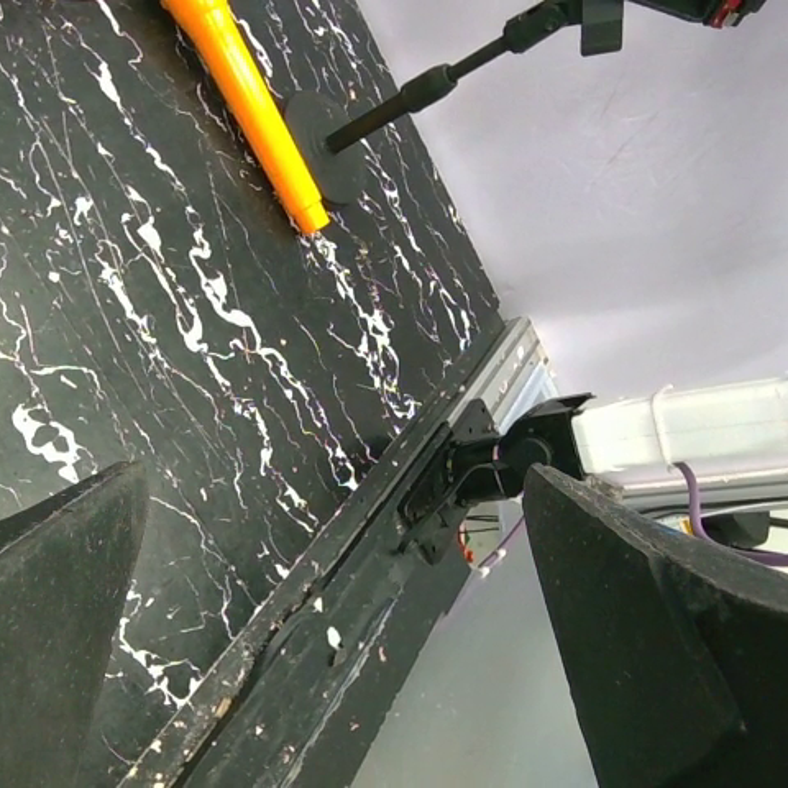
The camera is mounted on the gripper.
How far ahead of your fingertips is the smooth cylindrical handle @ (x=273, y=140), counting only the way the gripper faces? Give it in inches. 16.0 in.
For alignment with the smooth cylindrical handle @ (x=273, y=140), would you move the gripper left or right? Left.
